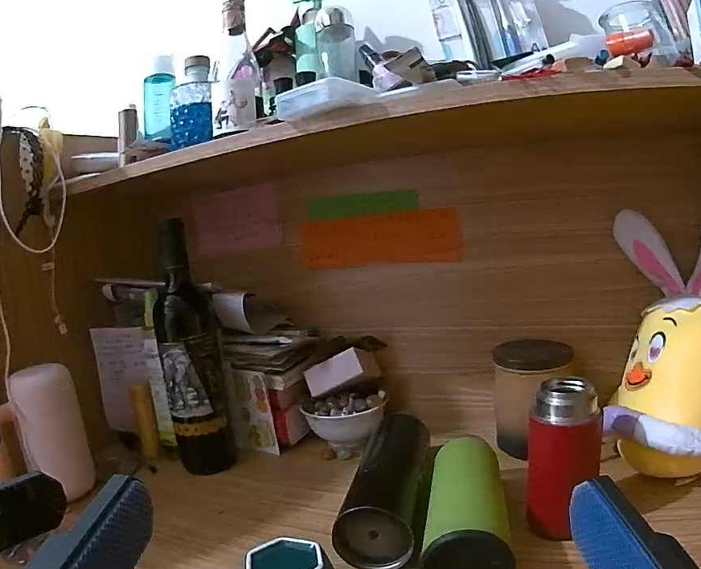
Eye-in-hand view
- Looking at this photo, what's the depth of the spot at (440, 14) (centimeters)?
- around 51.1 cm
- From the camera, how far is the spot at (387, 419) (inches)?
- around 20.3 in
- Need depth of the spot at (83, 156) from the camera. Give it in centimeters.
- around 56.6 cm
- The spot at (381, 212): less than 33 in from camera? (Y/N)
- Y
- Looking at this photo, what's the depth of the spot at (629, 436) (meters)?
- around 0.378 m
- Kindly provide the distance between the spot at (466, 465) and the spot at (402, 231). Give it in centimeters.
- around 31.3 cm
